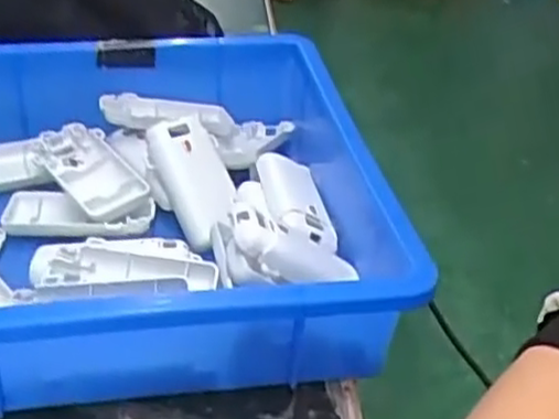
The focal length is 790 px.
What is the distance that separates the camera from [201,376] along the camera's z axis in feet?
1.337

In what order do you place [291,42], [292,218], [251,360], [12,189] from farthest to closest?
[291,42], [12,189], [292,218], [251,360]

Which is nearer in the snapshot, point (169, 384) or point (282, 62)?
point (169, 384)

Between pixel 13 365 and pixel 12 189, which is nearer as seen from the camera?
pixel 13 365

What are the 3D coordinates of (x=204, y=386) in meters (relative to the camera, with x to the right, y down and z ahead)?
(-0.039, 0.093, 0.415)

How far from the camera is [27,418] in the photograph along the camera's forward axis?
0.397 m

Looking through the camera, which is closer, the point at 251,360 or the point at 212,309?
the point at 212,309

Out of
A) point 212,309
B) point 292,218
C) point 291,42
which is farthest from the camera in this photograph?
point 291,42

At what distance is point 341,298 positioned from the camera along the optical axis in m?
0.374

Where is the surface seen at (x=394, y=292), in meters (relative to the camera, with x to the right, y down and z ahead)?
(0.054, 0.040, 0.380)

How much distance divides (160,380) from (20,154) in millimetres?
259

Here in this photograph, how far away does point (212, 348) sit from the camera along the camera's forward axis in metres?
0.387

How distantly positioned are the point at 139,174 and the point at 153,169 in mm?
11

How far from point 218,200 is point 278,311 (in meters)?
0.171

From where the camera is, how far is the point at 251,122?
0.635 m

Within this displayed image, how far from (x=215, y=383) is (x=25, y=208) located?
19.9 cm

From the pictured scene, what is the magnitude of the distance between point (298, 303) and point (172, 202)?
0.188 meters

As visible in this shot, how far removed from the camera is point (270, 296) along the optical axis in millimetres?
367

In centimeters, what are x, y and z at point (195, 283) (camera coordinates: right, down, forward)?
(-4.7, 4.2, 44.6)

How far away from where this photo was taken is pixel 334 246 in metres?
0.475

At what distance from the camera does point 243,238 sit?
0.411m

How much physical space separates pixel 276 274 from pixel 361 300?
0.056 metres

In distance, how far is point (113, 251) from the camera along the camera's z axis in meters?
0.448
